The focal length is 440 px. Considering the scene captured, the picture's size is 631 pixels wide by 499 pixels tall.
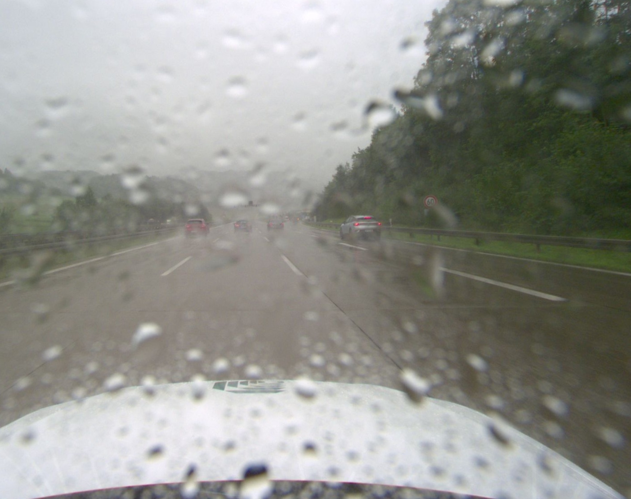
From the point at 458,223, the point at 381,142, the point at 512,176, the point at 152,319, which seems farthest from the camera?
the point at 381,142

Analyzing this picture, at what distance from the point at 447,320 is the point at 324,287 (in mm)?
3479

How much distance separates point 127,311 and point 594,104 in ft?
119

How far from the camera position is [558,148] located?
27431 mm

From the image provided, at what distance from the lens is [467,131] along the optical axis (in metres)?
45.4

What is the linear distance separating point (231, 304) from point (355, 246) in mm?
16009

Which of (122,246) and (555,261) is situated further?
(122,246)

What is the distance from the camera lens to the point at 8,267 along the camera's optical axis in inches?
465

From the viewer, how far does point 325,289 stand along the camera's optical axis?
31.1ft

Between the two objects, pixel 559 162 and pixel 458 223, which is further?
pixel 458 223

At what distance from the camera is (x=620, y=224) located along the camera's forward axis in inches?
793

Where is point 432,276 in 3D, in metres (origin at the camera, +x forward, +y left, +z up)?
(25.33, -6.03, -1.34)

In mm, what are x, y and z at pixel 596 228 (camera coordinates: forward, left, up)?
(21075, -11707, 1005)

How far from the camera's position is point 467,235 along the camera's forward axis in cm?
2603

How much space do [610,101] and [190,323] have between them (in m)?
33.9

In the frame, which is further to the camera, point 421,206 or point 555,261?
point 421,206

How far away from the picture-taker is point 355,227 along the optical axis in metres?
26.9

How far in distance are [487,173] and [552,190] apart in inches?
441

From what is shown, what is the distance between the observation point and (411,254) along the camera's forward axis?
2681 centimetres

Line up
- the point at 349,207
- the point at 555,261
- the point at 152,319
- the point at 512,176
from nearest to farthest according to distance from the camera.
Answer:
the point at 152,319, the point at 555,261, the point at 512,176, the point at 349,207

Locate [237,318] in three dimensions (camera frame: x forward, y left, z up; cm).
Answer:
(669, 125, -105)

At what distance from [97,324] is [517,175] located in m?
28.5

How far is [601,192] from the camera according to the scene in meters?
19.6
